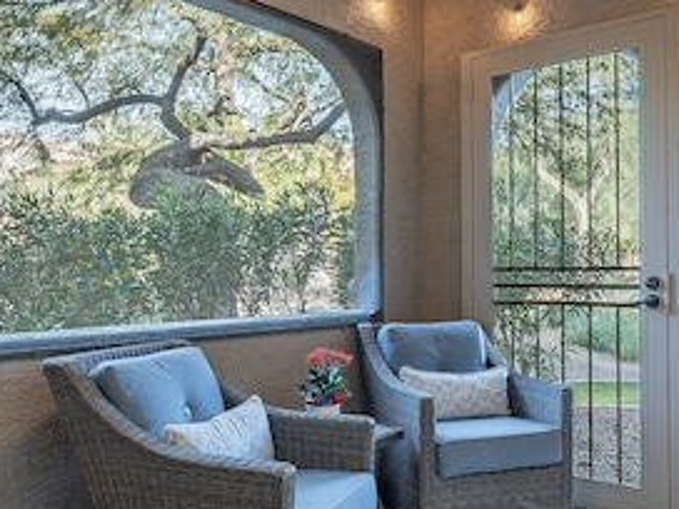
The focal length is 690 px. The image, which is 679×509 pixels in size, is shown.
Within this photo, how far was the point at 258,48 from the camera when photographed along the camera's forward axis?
143 inches

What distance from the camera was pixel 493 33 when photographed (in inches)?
148

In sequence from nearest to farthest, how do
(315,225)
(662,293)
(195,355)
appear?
1. (195,355)
2. (662,293)
3. (315,225)

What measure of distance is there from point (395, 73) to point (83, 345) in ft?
7.38

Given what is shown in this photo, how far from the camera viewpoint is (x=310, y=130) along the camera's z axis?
3.81m

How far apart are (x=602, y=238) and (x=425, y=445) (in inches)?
54.7

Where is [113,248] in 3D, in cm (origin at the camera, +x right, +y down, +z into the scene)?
(-94, -3, 289)

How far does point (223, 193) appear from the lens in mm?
3391

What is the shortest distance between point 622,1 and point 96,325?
2783 millimetres

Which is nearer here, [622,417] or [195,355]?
[195,355]

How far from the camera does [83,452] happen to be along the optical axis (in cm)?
209

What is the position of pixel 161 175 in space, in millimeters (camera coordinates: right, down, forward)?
(-819, -363, 3190)

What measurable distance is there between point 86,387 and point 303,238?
5.58 feet

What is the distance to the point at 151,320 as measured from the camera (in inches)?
115

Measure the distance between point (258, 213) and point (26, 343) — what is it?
1427 mm

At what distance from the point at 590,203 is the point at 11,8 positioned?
2684 millimetres

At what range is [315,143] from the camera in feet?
12.5

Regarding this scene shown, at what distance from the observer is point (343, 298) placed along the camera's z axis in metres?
3.70

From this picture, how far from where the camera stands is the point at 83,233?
2808mm

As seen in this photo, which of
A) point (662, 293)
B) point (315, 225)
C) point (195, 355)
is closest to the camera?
point (195, 355)

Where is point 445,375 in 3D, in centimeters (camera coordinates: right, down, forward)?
(48, 54, 310)

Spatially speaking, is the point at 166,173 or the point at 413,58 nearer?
the point at 166,173

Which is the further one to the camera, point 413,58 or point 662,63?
point 413,58
